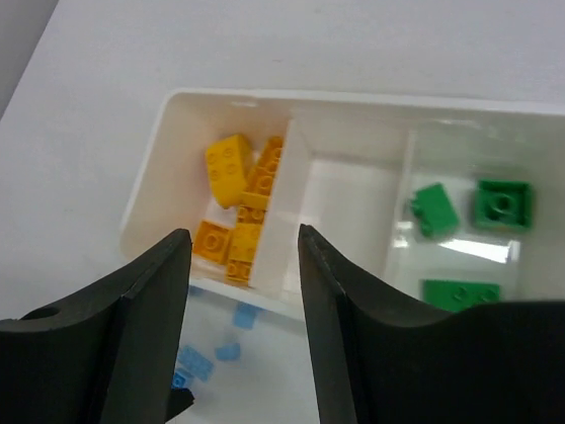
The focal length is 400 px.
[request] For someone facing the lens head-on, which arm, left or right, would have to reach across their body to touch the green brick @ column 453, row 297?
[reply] Right.
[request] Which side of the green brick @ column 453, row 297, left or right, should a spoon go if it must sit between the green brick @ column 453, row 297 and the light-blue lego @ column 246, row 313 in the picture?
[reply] Left.
